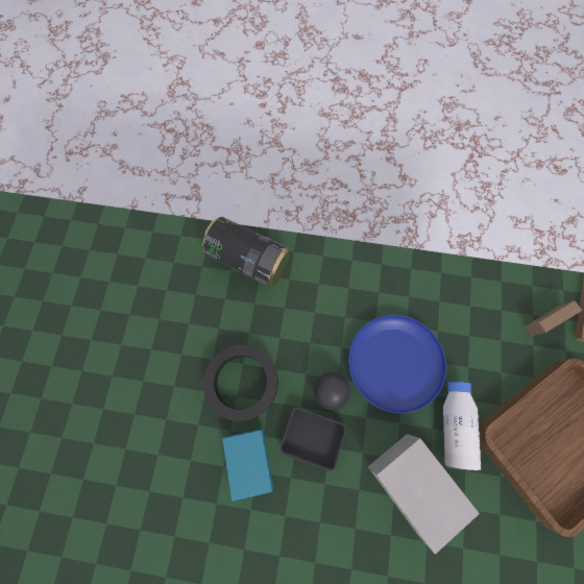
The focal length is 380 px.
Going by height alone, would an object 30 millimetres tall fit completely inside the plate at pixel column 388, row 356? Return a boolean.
false
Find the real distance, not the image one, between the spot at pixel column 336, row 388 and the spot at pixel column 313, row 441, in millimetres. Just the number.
92
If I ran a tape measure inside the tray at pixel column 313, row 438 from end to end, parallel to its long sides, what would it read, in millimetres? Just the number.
75
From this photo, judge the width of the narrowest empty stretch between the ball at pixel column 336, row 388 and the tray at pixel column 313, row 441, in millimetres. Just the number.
11
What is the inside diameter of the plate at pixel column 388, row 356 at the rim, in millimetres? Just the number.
138
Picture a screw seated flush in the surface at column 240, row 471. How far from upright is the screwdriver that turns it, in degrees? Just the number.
0
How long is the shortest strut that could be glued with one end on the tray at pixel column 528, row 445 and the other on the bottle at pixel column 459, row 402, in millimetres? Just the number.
7
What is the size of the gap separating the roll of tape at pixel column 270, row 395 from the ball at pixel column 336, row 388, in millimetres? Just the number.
52
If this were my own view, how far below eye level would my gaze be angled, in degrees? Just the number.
74
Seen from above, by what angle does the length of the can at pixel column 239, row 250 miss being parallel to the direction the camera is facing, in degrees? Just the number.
60
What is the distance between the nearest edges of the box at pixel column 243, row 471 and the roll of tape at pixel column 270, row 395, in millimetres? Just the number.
16
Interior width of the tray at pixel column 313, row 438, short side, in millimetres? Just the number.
60
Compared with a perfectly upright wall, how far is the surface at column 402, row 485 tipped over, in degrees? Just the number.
90
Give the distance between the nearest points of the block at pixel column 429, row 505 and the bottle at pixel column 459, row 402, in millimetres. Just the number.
12
